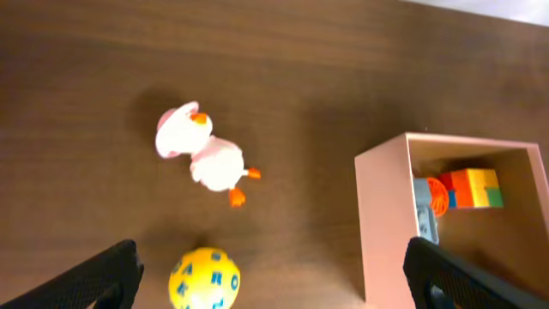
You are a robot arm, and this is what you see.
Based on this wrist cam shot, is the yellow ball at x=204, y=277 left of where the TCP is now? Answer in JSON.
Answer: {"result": true}
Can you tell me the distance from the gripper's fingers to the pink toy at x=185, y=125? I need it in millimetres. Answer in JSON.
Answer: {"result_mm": 224}
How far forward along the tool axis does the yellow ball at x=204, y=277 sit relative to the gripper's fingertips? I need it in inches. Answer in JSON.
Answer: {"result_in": 4.1}
